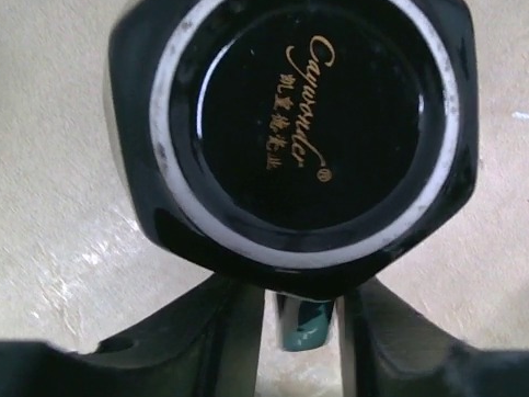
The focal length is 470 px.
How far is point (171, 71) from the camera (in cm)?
7.3
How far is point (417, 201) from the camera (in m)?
0.081
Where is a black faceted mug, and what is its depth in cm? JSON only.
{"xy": [290, 93], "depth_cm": 8.0}
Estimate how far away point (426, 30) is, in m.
0.077
